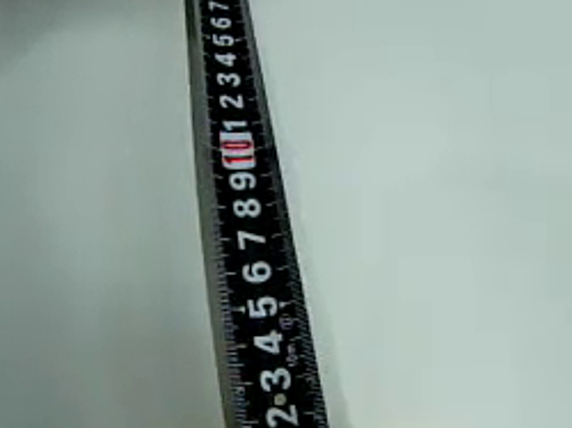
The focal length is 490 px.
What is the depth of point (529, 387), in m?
0.132
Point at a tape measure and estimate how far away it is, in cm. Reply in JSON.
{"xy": [261, 335], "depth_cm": 11.8}
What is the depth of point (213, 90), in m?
0.153
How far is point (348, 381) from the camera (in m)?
0.134
